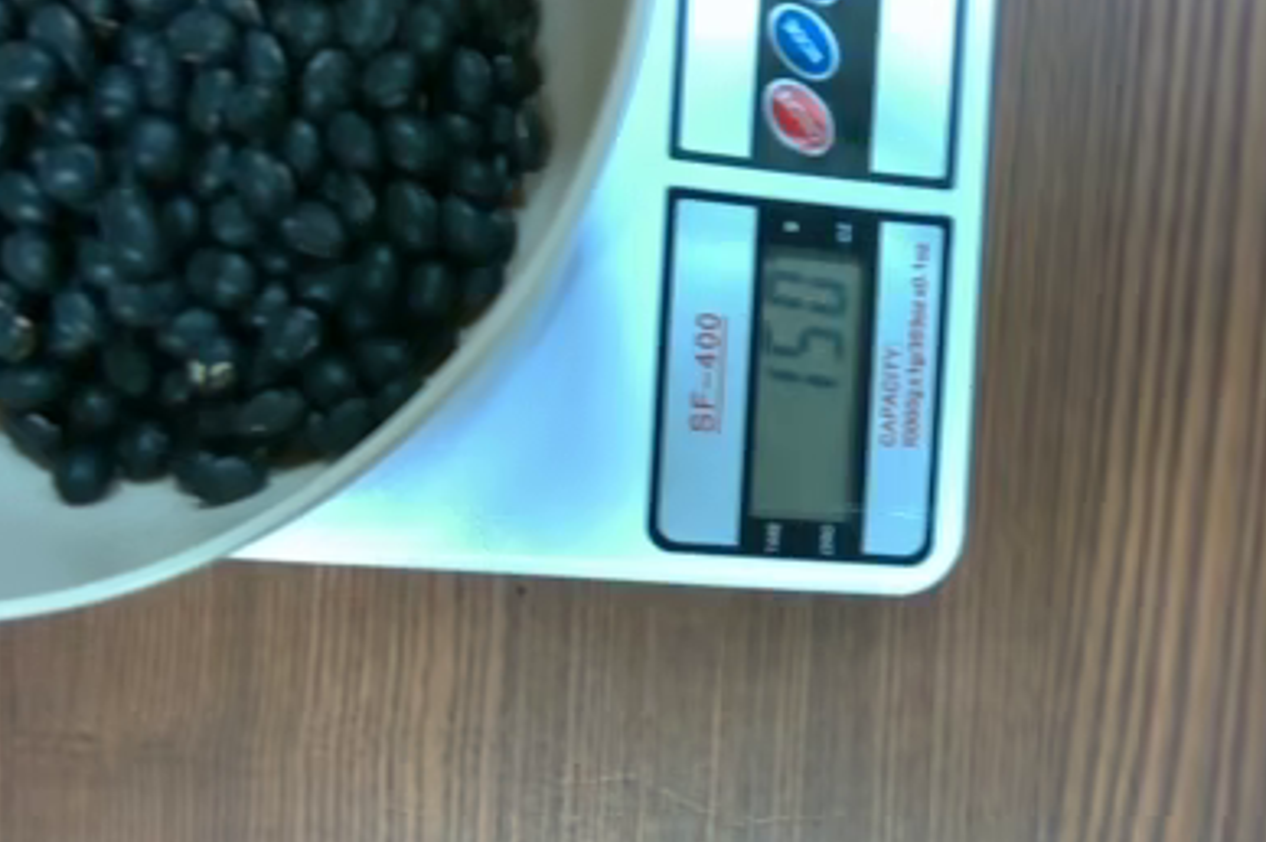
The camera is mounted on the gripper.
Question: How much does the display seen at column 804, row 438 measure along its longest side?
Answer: 0.051 metres end to end.

